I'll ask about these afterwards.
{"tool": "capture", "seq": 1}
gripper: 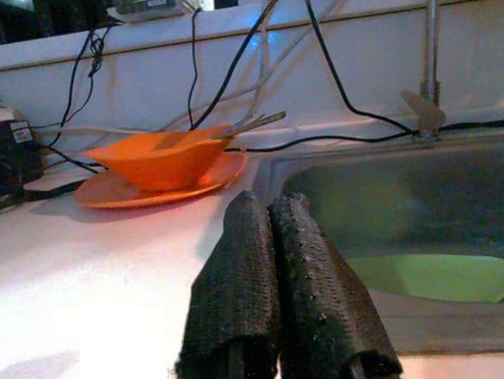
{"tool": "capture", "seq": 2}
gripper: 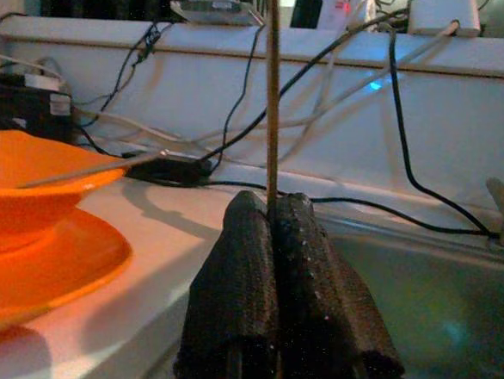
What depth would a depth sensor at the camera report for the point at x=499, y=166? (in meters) I'd say 0.432 m.
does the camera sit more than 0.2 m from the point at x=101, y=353 no
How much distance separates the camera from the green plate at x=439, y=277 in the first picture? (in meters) The depth is 0.427 m.
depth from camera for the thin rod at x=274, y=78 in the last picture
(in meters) The thin rod at x=274, y=78 in the last picture sits about 0.082 m away.
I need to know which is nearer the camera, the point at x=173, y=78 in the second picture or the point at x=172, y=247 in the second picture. Should be the point at x=172, y=247 in the second picture.
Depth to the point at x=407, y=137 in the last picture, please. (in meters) Maybe 0.455 m.
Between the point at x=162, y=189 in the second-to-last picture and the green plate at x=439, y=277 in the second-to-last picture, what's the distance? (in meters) I'd say 0.355 m.
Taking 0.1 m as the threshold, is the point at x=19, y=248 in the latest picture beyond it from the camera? yes
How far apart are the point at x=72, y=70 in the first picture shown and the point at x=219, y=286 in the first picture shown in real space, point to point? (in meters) ~0.659 m
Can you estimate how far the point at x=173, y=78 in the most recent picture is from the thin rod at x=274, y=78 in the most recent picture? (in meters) Approximately 0.508 m.
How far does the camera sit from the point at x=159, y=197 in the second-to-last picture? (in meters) Close to 0.375 m.
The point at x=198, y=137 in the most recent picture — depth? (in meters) Maybe 0.547 m.
